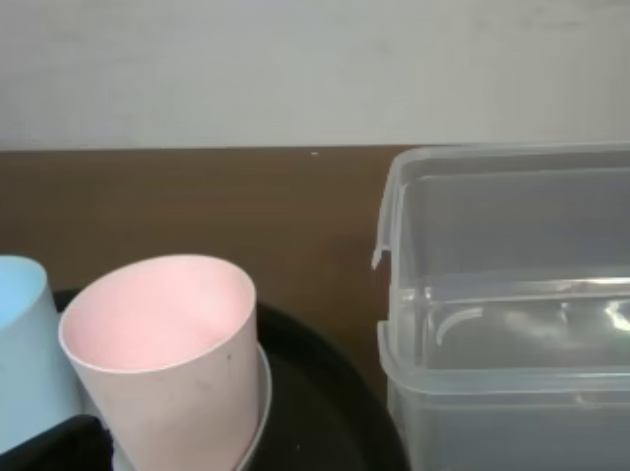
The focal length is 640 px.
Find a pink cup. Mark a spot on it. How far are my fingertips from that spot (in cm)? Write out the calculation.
Where the fingertips would meet: pixel (407, 451), depth ≈ 9.5 cm
Pink cup: pixel (155, 329), depth ≈ 28.6 cm
Forward = object depth - fingertip depth = 28.6 - 9.5 = 19.1 cm
Right of the fingertips ≈ -11.5 cm
Down from the fingertips ≈ 1.5 cm
Total distance = sqrt(forward^2 + right^2 + down^2) = sqrt(19.1^2 + (-11.5)^2 + 1.5^2) = 22.3 cm
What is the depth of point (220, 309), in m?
0.295
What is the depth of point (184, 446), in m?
0.262
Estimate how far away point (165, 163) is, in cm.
62.5
